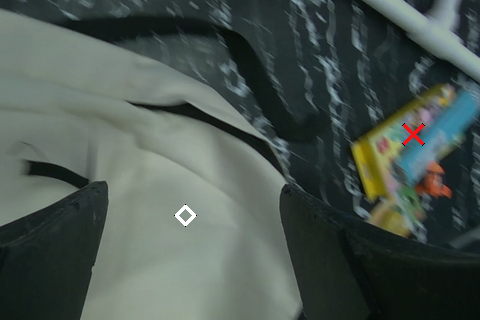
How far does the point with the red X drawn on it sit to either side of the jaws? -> Should be 306 mm to the right.
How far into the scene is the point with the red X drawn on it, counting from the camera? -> 439 mm from the camera.
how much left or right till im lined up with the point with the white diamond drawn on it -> Should be 8 mm to the left.
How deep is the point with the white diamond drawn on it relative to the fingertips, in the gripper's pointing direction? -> Something like 54 mm.
